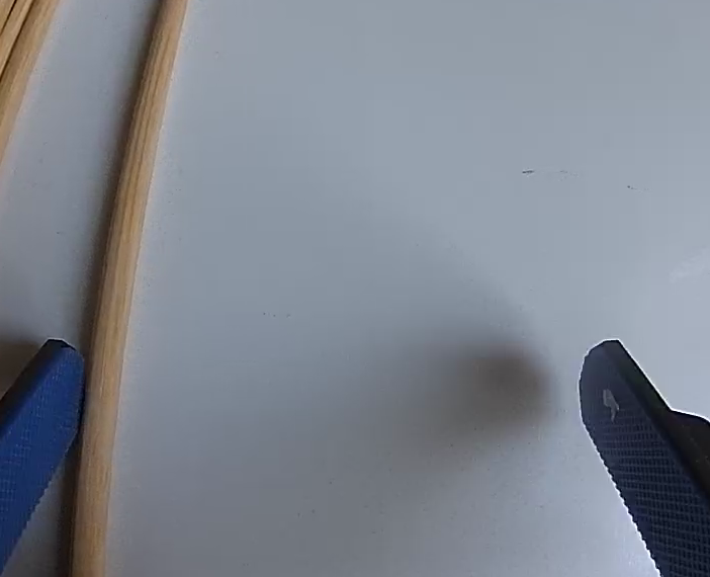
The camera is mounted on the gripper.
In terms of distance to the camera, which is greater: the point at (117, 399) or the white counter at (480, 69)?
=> the white counter at (480, 69)
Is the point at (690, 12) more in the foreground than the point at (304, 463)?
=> no
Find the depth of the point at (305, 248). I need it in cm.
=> 12.9 cm
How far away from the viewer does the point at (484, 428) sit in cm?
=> 12.2 cm
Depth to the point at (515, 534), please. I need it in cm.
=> 11.6 cm
